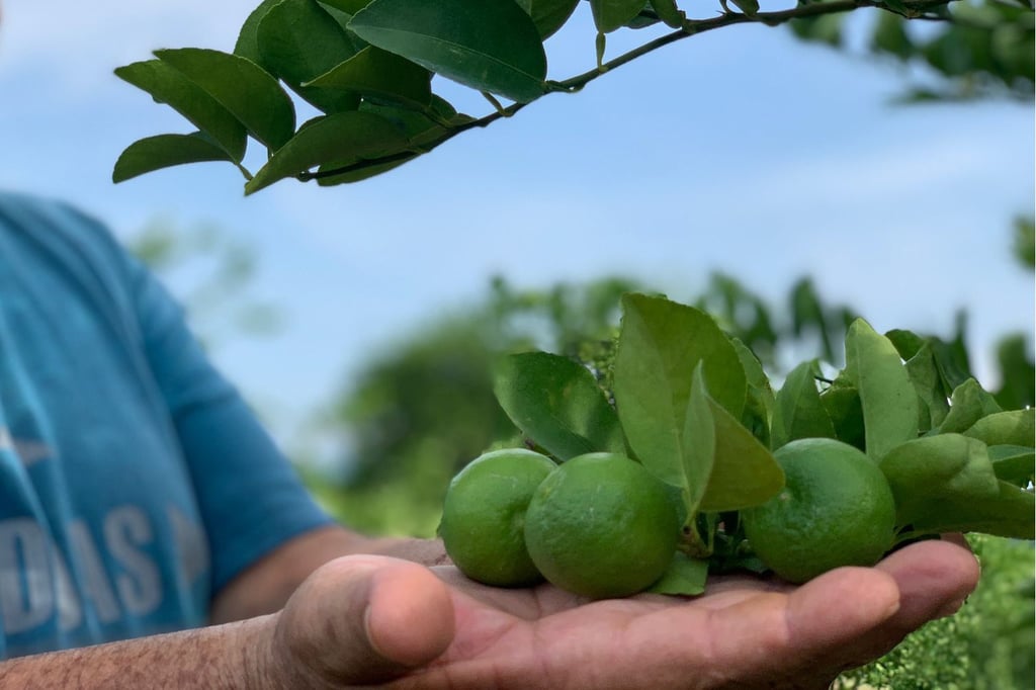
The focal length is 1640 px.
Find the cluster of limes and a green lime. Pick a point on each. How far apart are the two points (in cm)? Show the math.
Cluster of limes: at (644, 519), depth ~ 47.5 cm
Green lime: at (602, 525), depth ~ 47.3 cm
Difference across the image ~ 1.3 cm
Depth difference = 47.5 - 47.3 = 0.2 cm
Straight-line distance = sqrt(difference across the image**2 + depth difference**2) = sqrt(1.3**2 + 0.2**2) = 1.3 cm
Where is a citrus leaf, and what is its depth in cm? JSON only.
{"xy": [670, 375], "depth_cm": 46.8}
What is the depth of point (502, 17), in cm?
47.9
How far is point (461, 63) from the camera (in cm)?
47.3
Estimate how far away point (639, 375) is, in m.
0.473
